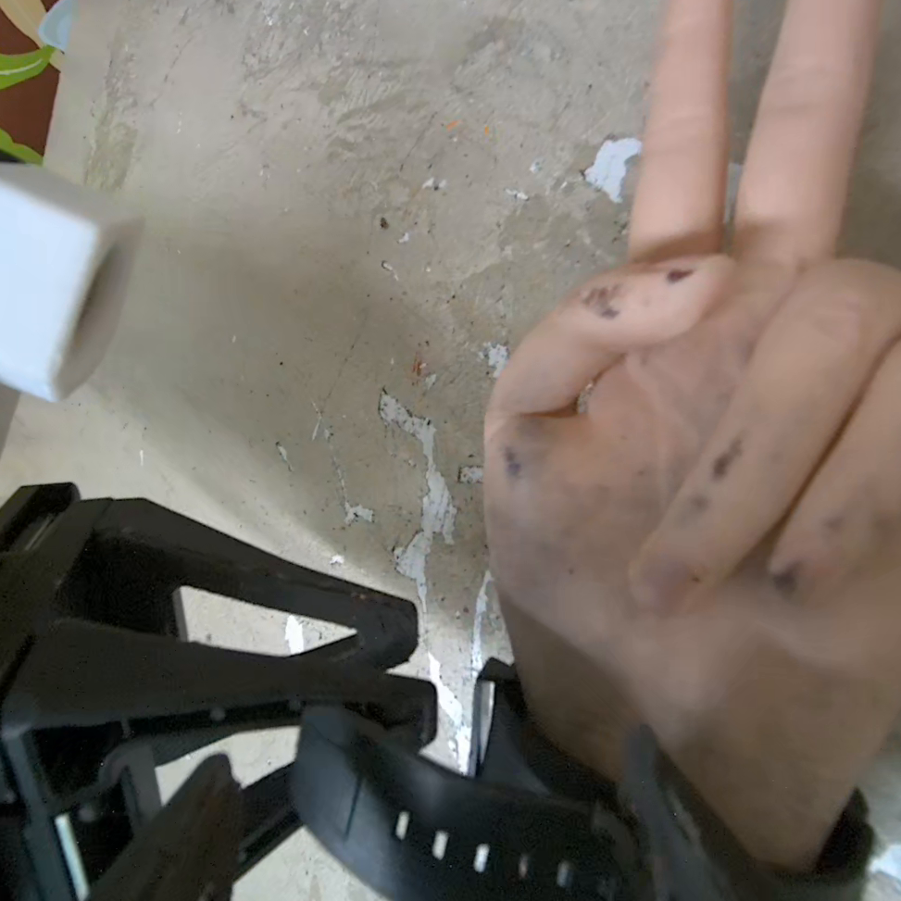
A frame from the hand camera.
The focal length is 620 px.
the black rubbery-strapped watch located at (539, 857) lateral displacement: 0.7 in right
